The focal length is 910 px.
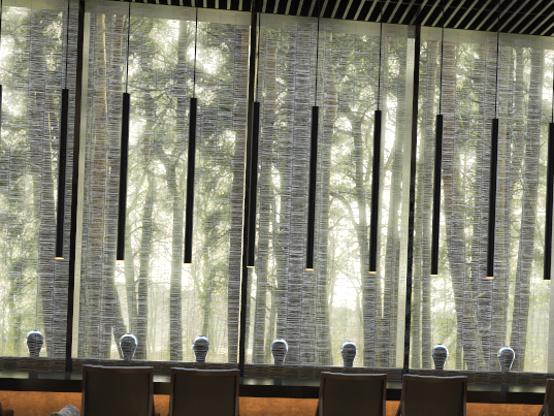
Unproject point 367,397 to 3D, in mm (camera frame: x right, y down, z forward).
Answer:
(623, 1302, 6165)

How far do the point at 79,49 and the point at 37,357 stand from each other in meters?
2.72

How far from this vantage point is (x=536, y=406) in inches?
276

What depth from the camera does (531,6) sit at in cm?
797

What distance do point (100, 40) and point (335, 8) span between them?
14246 millimetres

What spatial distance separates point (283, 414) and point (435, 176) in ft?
7.26

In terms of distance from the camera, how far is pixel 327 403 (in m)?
6.16

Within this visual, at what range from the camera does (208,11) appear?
852 centimetres

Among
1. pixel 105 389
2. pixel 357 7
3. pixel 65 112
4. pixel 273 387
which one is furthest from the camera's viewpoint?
pixel 357 7

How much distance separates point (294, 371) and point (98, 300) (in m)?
1.84

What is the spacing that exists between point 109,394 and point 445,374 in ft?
11.4

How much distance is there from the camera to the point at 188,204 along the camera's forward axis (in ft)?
23.1

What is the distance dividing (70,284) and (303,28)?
3.19 meters

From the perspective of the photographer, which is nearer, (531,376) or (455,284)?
(531,376)

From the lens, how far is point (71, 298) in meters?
8.05

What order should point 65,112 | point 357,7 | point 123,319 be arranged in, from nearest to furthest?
point 65,112 < point 357,7 < point 123,319

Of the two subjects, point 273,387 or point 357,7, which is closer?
point 273,387

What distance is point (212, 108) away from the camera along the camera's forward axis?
331 inches

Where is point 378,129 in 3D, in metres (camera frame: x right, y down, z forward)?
(0.79, -0.60, 7.22)

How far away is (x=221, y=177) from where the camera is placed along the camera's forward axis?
8.34m

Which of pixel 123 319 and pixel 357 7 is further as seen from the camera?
pixel 123 319

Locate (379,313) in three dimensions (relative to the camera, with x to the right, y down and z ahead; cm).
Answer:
(240, 246, 2127)

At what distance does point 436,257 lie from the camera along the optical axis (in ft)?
23.4
